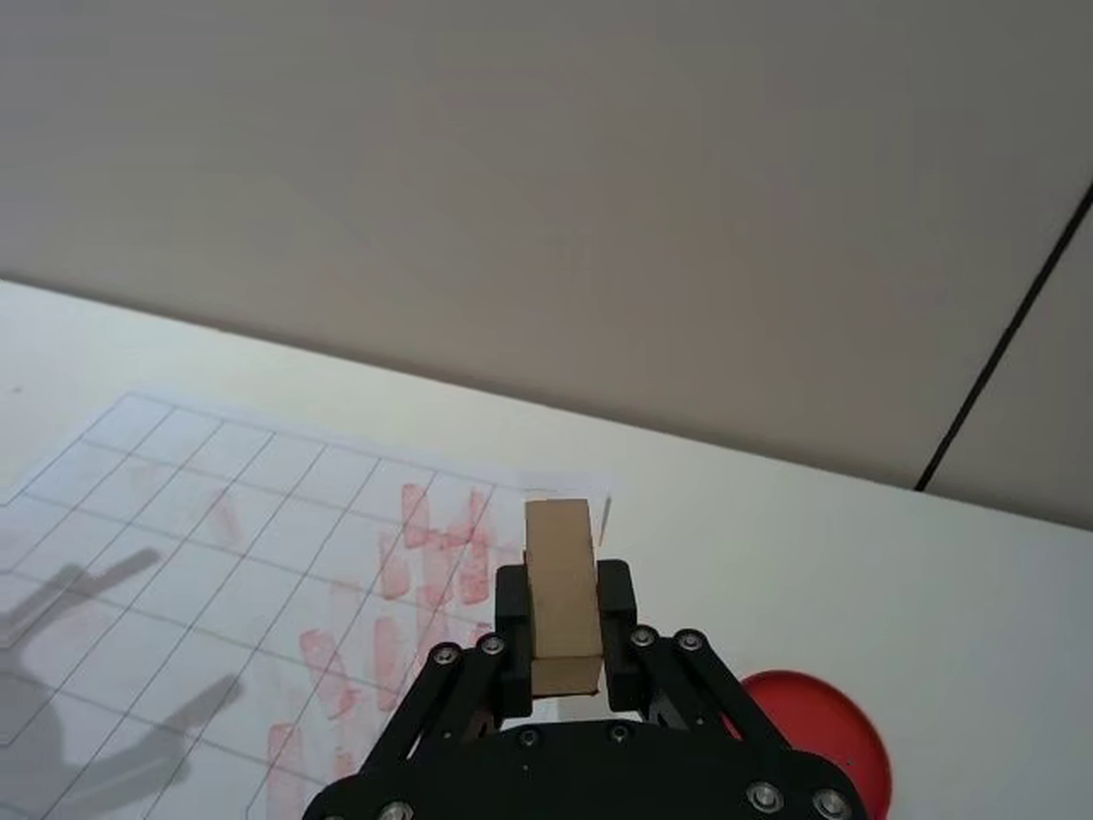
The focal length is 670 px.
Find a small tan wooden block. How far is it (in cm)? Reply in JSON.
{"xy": [567, 650], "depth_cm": 15.4}
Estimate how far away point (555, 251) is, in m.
0.356
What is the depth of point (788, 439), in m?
0.384
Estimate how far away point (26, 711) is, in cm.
26.9
